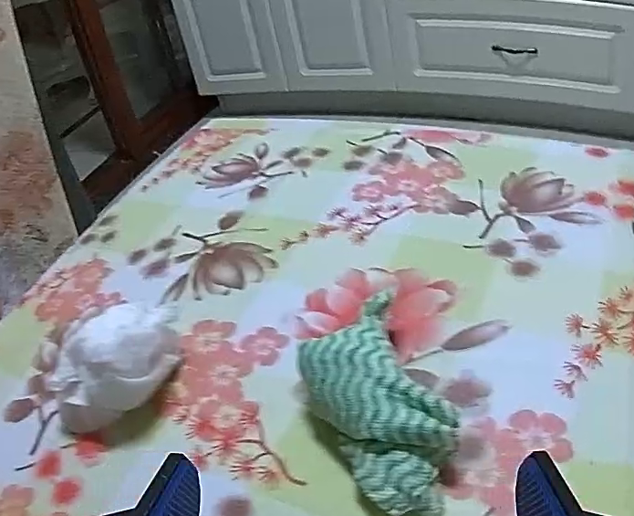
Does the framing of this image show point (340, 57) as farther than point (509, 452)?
Yes

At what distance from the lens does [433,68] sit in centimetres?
160.0

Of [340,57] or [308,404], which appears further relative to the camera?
[340,57]

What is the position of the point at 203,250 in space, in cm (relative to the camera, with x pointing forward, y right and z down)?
(35.1, -7.1, -0.5)

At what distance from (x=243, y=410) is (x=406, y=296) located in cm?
9.9

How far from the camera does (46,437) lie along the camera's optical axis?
0.843 ft

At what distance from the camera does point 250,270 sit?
0.32m

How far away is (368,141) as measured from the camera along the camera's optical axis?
41.8 centimetres

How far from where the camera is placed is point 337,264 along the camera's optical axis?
1.027 ft

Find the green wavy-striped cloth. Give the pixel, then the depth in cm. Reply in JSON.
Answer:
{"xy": [381, 418], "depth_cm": 19.4}

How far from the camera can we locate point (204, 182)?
42.2 cm

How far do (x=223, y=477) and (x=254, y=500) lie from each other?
0.76 inches

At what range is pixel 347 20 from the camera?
161.1cm

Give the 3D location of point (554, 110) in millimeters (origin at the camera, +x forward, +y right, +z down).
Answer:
(1514, 684, -447)

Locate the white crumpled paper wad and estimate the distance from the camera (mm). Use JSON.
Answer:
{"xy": [116, 366], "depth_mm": 238}

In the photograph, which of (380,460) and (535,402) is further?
(535,402)

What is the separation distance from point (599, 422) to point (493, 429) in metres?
0.04

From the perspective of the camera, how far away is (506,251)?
11.54 inches

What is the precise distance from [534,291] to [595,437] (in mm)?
88
